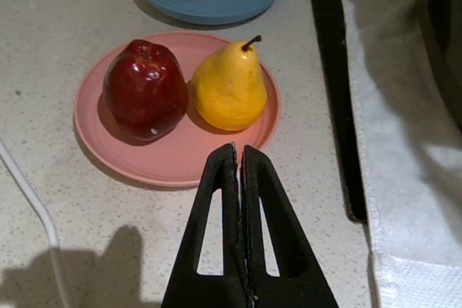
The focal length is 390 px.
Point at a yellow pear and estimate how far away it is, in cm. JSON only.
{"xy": [228, 81], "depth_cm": 33.4}
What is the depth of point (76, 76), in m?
0.426
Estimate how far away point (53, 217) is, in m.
0.335
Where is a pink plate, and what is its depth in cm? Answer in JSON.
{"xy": [162, 163], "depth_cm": 36.3}
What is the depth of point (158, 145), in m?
0.373
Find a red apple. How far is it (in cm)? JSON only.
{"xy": [144, 83], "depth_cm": 31.4}
